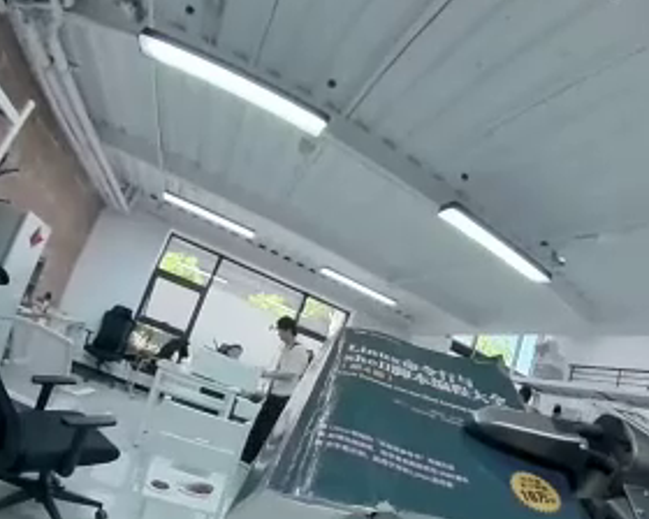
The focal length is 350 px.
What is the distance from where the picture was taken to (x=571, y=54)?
1.41m

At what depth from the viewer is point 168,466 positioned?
1427 millimetres

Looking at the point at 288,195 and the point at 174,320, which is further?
the point at 174,320

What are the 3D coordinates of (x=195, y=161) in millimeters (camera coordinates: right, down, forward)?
(-1438, -1134, 3947)

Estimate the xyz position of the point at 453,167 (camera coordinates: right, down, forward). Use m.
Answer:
(0.943, -0.715, 2.557)

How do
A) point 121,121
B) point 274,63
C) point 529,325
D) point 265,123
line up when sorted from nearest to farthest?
point 274,63, point 265,123, point 121,121, point 529,325

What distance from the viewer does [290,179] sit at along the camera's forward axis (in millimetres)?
3598

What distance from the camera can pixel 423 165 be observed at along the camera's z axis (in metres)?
2.69

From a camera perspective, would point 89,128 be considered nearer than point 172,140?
Yes

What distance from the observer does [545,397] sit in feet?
10.34

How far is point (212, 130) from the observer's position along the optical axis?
329.5cm

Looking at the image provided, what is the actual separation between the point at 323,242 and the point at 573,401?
11.039ft

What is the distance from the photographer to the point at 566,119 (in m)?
1.73

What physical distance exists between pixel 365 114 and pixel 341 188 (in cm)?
102.4

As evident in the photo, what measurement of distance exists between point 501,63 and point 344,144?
3.785 ft

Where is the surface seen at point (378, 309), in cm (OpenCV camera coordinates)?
(80.3, 72.7, 510.0)

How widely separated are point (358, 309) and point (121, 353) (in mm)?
3551

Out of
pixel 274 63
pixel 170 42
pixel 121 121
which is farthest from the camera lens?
pixel 121 121

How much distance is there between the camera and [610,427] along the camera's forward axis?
0.19 meters

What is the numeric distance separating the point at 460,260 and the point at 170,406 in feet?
10.79

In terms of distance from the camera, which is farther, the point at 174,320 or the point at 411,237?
the point at 174,320

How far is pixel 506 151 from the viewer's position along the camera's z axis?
85.82 inches

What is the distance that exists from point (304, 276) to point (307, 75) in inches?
136.75
